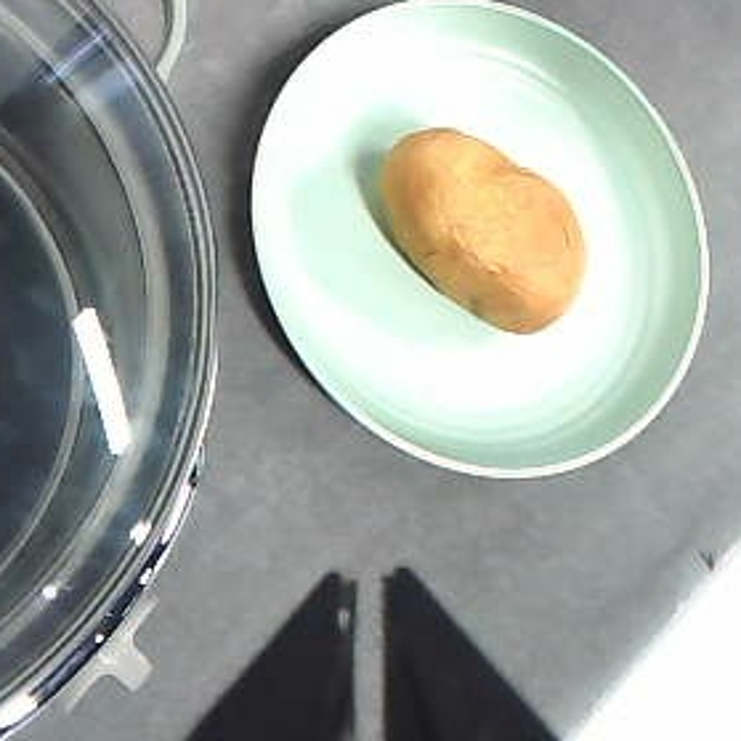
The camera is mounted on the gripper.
Does the potato need a smaller clear spot on the shelf than the green plate @ column 471, row 397 before the robot sets it down? Format: JSON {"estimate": "yes"}
Claim one: the potato is bigger than the green plate @ column 471, row 397. Claim two: the green plate @ column 471, row 397 is bigger than the potato. Which claim is false, claim two or claim one? Format: JSON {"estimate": "claim one"}
Between saying the potato is on the photo's right and saying it is on the photo's left, which is accurate, the first or the second? Format: JSON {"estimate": "the first"}
